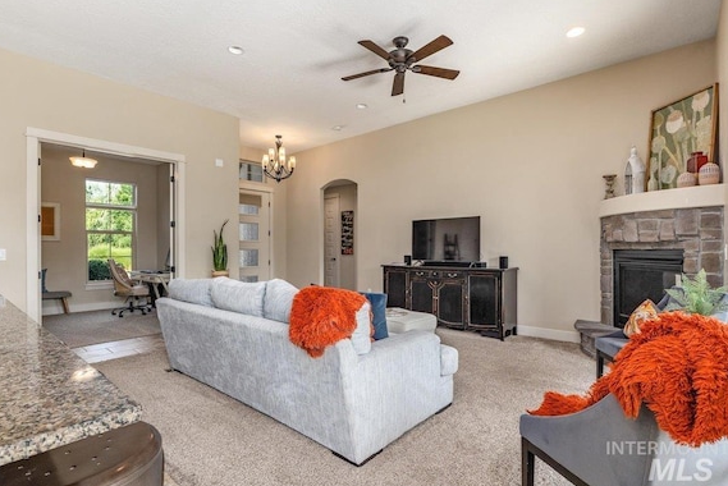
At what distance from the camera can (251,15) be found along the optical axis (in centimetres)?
322

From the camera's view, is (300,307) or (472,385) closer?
(300,307)

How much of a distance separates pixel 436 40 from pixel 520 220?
9.00 ft

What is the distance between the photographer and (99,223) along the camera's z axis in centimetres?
733

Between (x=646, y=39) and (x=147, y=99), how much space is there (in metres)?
5.49

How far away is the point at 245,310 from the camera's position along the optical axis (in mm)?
2594

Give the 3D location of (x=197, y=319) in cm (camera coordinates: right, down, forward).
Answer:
(-126, 58, 290)

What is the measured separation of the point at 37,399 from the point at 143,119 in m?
4.98

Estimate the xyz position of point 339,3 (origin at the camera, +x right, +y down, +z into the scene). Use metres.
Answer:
(-0.19, -1.89, 3.07)

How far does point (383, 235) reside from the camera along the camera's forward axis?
648cm

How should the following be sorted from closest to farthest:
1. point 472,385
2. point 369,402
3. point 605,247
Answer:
point 369,402, point 472,385, point 605,247

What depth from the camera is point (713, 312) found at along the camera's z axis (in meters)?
2.15

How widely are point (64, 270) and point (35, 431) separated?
26.1 ft

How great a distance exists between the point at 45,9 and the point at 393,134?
4458 millimetres

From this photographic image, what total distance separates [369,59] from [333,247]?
4.67 m

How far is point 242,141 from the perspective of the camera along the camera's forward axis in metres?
7.06

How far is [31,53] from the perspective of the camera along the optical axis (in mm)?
3844

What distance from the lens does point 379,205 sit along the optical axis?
653cm

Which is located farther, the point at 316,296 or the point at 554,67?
the point at 554,67

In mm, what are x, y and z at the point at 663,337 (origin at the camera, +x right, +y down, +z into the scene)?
(830, 261, 1095)

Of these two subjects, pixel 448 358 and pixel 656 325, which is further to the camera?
pixel 448 358

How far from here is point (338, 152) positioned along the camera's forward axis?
23.4ft

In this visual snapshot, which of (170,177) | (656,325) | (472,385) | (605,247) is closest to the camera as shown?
(656,325)
